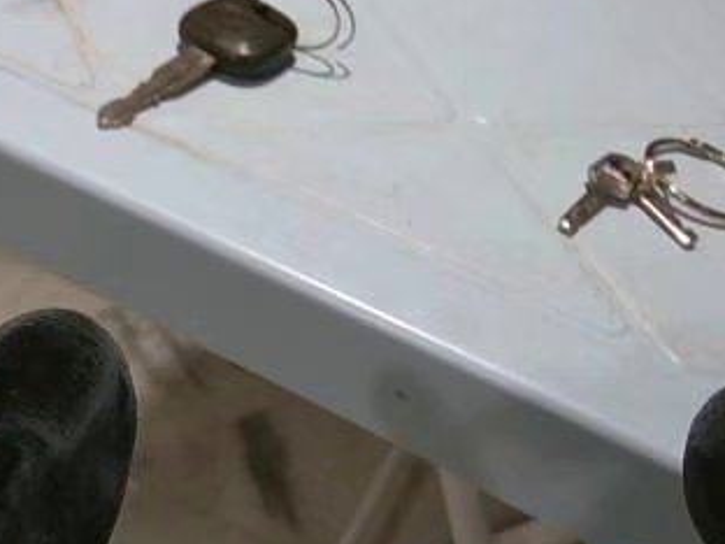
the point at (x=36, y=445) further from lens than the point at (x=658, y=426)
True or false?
false

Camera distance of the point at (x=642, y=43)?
37.6 cm

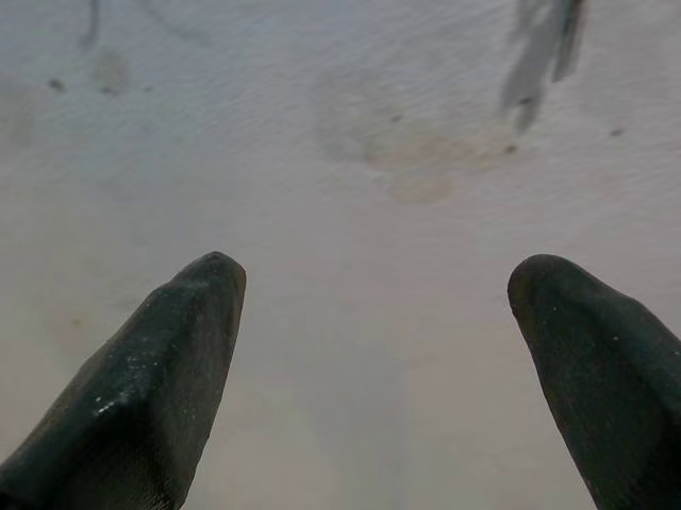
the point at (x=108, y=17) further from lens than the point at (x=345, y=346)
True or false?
false

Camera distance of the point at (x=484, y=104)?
22.2 cm

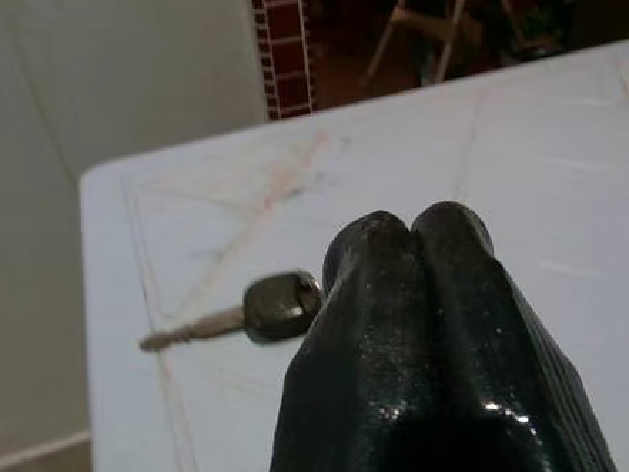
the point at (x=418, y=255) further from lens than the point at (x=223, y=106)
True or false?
false

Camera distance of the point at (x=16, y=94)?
74.0 cm

